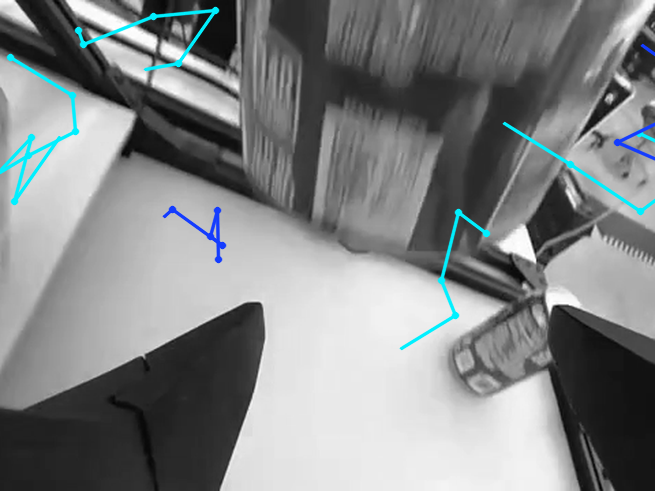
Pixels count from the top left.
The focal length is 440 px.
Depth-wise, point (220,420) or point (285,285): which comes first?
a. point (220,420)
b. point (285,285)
a
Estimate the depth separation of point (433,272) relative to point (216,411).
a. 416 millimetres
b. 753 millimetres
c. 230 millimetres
a
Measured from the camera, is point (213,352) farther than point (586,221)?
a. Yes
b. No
b
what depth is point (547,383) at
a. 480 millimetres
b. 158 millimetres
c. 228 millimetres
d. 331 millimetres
a
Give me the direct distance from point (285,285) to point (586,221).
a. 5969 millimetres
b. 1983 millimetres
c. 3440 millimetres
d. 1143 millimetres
b
